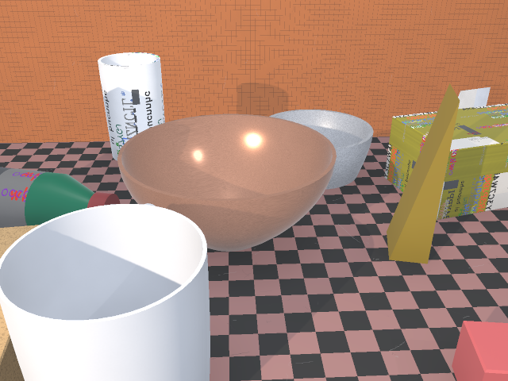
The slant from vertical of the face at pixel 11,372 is 0°.
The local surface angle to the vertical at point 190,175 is 41°.
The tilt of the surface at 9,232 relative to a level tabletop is 0°.
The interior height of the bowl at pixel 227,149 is 7.1 centimetres.
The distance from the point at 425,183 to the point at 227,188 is 17.5 centimetres.
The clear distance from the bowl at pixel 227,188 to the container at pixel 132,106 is 8.4 centimetres.
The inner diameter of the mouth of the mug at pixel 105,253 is 8.8 centimetres.
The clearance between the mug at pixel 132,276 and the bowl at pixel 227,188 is 1.0 centimetres.
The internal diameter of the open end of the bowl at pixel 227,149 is 15.8 centimetres.
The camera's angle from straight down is 62°.
